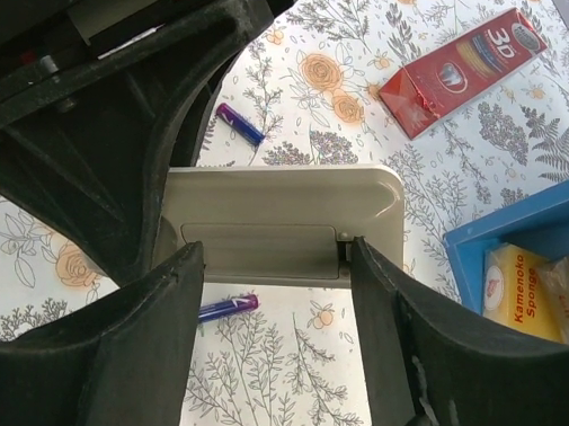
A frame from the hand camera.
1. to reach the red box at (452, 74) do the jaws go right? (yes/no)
yes
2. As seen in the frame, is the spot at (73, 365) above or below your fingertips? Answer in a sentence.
In the frame, the spot at (73, 365) is below the fingertips.
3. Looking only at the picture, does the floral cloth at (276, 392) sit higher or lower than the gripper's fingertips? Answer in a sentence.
In the picture, the floral cloth at (276, 392) appears lower than the gripper's fingertips.
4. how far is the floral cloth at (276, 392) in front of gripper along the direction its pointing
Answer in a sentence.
The remaining forward travel before the fingers are even with the floral cloth at (276, 392) is 5 mm.
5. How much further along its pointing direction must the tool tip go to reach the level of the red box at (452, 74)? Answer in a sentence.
Along the tool axis, the red box at (452, 74) sits beyond the tool tip by 252 mm.
